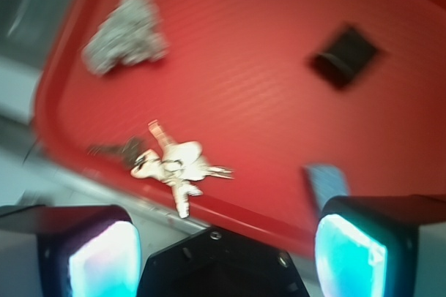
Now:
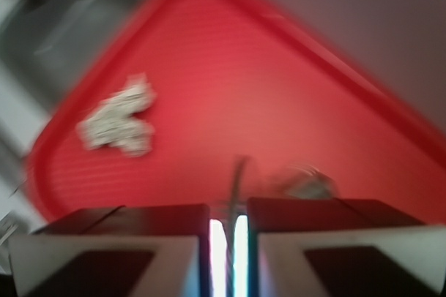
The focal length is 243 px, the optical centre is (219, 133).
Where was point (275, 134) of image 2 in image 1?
[285, 6]
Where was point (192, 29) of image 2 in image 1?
out of view
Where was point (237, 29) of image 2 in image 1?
out of view
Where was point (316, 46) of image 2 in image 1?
out of view
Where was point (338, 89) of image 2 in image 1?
out of view
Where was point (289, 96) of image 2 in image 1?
out of view
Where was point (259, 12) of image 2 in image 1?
out of view
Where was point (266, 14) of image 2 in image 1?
out of view
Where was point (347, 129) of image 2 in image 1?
out of view
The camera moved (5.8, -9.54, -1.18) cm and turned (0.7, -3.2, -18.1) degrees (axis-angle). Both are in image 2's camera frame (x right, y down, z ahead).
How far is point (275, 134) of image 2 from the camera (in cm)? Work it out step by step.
Same point in image 1: (285, 6)
Lens distortion: small
With the camera's turn undone = (285, 6) rotated by (-0.7, 3.2, 18.1) degrees = (336, 36)
Shift in y = 36 - 134 = -98 px
Pixels from centre = 36 - 133 = -97 px
Depth = (focal length * move down - pixels from centre * move ahead) / shift = (243 * (-9.54) - (-97) * (-1.18)) / (-98) = (-2318.22 - 114.46) / (-98) = -2432.68 / (-98) = 24.8 cm
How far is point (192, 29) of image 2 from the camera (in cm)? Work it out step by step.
Same point in image 1: out of view, so can't triangulate
Depth by eye: about 25.6 cm
